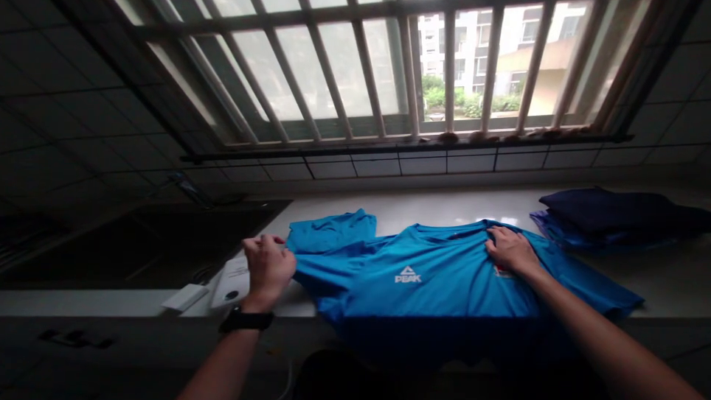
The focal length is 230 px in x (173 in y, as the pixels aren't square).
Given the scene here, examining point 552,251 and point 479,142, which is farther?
point 479,142

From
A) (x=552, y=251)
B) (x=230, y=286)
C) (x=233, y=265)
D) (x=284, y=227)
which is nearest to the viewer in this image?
(x=552, y=251)

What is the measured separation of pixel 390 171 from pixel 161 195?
71.2cm

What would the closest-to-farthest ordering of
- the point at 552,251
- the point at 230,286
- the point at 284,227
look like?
the point at 552,251 → the point at 230,286 → the point at 284,227

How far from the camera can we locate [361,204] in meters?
0.803

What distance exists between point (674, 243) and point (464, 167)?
52.8 centimetres

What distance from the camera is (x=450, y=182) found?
2.352ft

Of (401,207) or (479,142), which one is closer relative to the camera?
(479,142)

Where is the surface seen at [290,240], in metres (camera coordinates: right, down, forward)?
(-0.141, 0.125, 0.585)

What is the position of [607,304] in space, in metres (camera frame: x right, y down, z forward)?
(0.387, 0.218, 0.267)

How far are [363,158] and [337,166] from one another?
9.6 centimetres

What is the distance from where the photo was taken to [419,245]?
1.630 feet

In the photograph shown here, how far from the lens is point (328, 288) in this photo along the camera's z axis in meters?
0.447

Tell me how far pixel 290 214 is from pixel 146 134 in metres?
0.506

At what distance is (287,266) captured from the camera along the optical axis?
41.6cm

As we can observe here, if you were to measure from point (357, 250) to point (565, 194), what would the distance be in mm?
499

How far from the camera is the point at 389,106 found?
746 millimetres

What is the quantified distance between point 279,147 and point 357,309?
0.657 m

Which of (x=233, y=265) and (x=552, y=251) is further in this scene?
(x=233, y=265)

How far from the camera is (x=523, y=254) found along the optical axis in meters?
0.370

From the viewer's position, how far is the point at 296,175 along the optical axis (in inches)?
33.90

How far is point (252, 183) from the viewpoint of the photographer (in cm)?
91.2

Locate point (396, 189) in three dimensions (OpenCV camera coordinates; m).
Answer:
(0.141, -0.046, 0.791)
